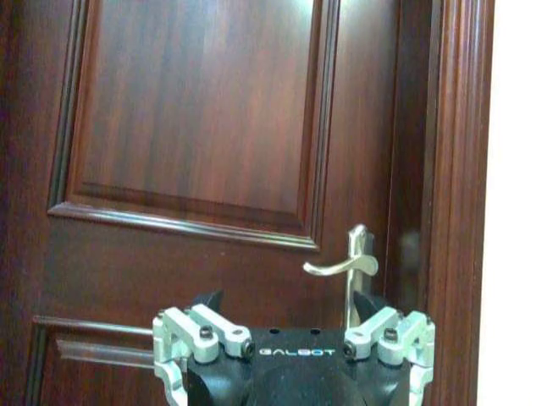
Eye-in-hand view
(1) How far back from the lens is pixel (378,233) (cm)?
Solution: About 46.8 centimetres.
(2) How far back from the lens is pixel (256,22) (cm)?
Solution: About 47.4 centimetres.
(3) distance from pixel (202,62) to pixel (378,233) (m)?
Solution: About 0.369 metres.
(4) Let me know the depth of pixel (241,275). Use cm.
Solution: About 44.7 centimetres.
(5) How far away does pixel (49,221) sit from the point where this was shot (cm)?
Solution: About 42.7 centimetres.
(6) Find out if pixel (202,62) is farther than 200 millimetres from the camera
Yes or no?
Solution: Yes.
